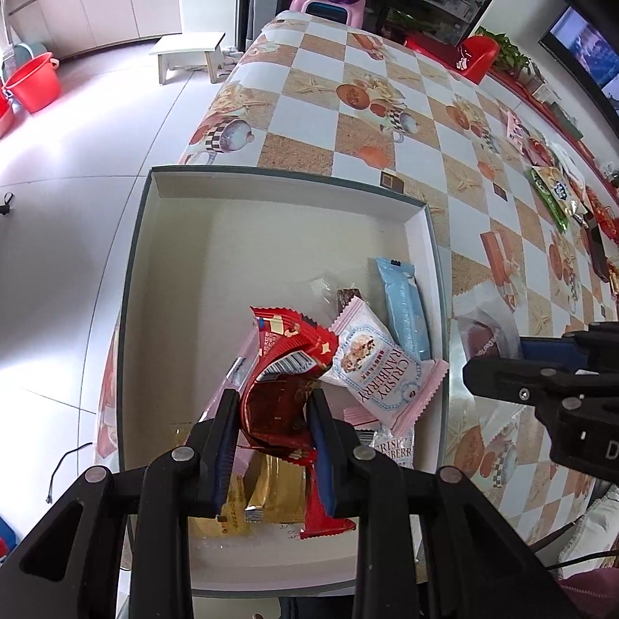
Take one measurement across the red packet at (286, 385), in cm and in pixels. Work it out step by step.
Physical span ≈ 5.2 cm
Opposite edges: (278, 456), (296, 312)
Span in pixels = √((296 - 278)² + (456 - 312)²) = 145 px
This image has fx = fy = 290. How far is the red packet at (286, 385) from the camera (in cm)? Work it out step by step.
Depth = focal length × physical span / span in pixels = 290 × 5.2 / 145 = 10.4 cm
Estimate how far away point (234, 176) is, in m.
0.17
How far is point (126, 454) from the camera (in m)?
0.14
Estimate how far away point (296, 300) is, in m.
0.19
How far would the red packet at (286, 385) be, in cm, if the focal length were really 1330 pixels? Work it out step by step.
Depth = focal length × physical span / span in pixels = 1330 × 5.2 / 145 = 47.7 cm
